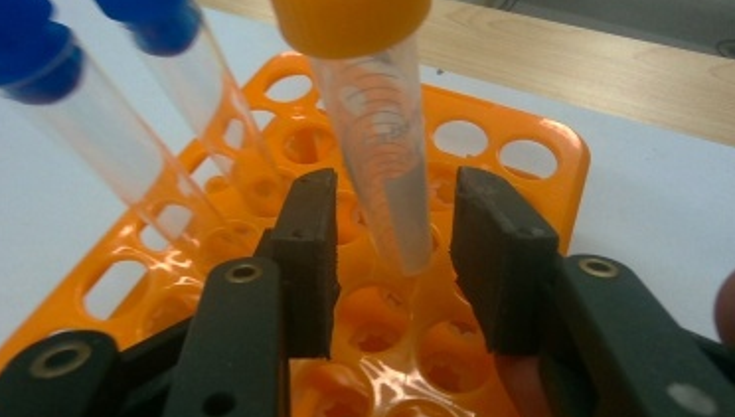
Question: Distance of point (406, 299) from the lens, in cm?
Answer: 11.2 cm.

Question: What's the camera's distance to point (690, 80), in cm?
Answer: 25.1 cm.

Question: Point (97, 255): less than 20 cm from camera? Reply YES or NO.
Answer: YES.

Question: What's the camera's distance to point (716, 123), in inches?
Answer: 9.1 in.

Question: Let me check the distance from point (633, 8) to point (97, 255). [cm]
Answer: 171.8 cm.

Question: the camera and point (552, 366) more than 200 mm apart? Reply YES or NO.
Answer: NO.

